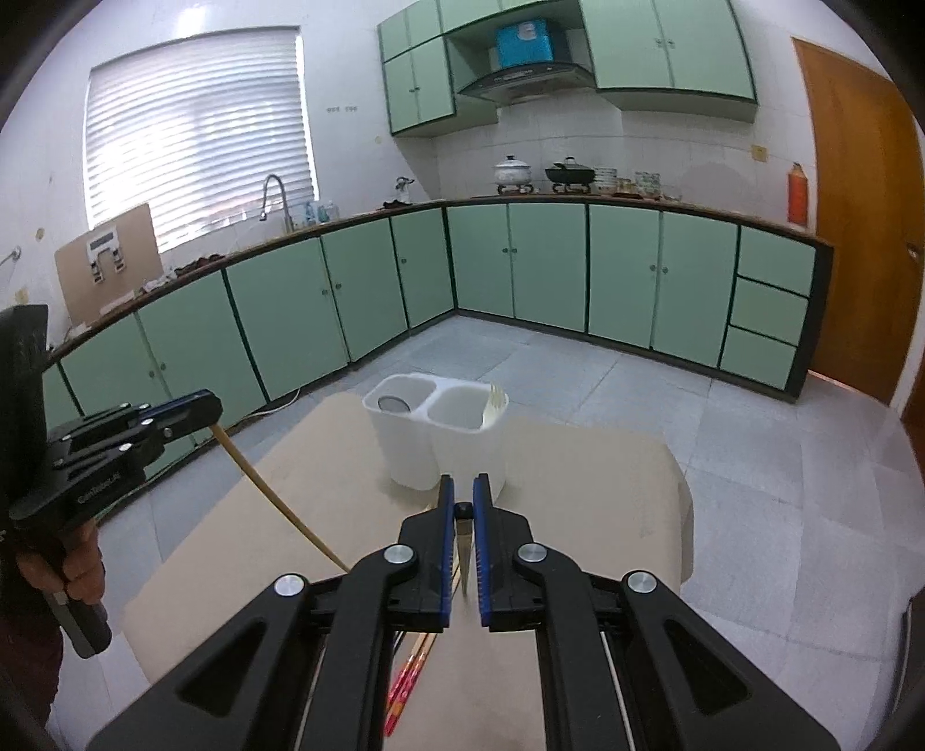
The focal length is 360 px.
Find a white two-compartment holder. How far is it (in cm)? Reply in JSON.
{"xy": [428, 442], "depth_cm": 34.6}
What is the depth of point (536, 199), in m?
1.561
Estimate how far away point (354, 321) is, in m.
1.715
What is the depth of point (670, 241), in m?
1.227
